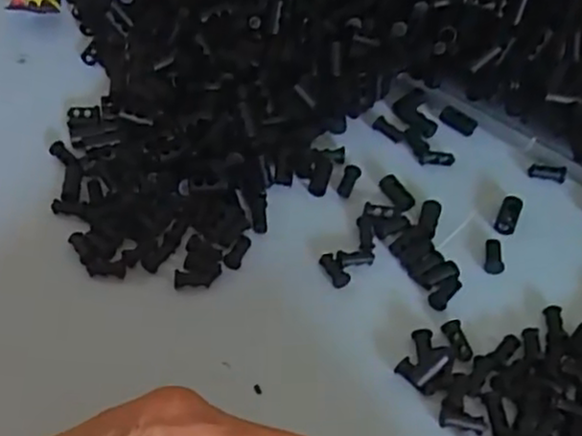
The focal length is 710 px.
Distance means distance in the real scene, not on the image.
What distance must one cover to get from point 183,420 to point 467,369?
0.133 m

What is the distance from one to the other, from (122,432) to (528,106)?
0.870 ft

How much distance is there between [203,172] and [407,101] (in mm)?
120

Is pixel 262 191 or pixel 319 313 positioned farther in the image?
pixel 262 191

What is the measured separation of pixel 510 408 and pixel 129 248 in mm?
169

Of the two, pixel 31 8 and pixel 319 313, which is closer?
pixel 319 313

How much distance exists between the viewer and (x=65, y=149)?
1.127ft

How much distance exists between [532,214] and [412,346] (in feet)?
0.314

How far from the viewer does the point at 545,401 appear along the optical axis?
11.04 inches

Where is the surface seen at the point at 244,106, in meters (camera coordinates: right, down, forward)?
(-0.024, -0.055, 0.356)

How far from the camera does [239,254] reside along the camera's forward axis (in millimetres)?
318

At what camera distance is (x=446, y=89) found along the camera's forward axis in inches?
14.95

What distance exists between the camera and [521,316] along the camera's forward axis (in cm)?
30.4

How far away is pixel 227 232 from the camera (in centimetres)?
31.9

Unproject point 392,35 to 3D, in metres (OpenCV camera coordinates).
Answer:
(0.052, -0.094, 0.379)

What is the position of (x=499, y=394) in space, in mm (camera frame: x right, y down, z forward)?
(79, 68, 283)

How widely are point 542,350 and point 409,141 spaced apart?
4.93 inches

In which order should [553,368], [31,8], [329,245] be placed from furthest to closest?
[31,8] > [329,245] > [553,368]

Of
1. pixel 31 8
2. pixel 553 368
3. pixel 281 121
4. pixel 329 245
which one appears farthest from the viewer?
pixel 31 8

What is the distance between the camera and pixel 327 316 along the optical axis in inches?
12.01

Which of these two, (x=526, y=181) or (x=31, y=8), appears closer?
(x=526, y=181)

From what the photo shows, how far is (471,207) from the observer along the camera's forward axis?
1.136 feet

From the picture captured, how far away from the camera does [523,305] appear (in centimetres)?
30.8
